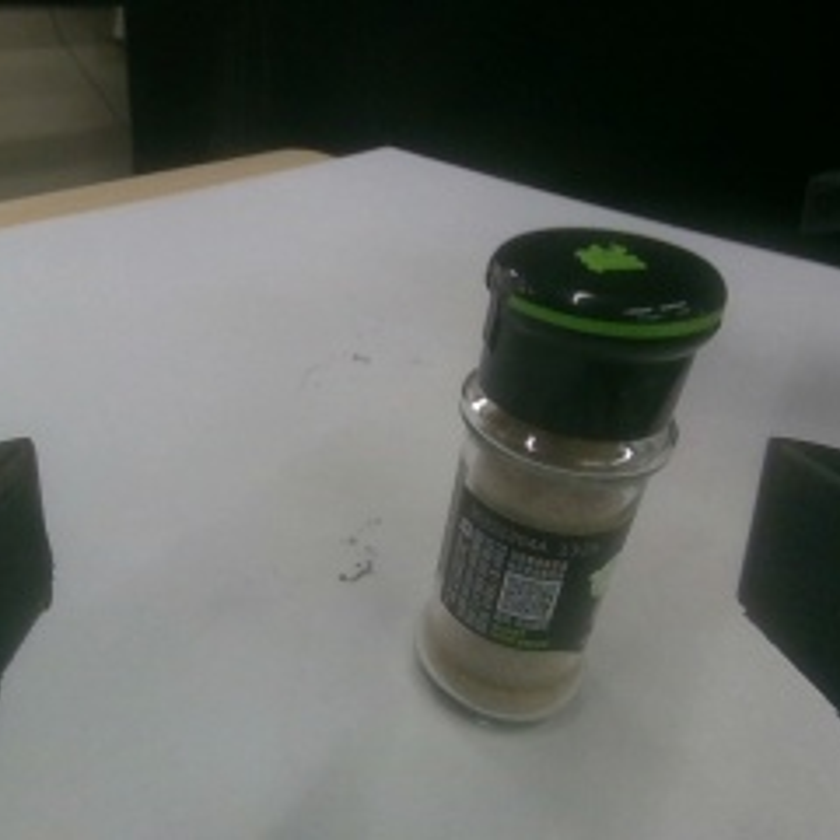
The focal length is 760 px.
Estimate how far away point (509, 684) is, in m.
0.17
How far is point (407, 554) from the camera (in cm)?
22.8
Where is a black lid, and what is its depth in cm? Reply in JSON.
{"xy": [607, 299], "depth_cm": 12.7}
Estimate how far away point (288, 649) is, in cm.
19.4
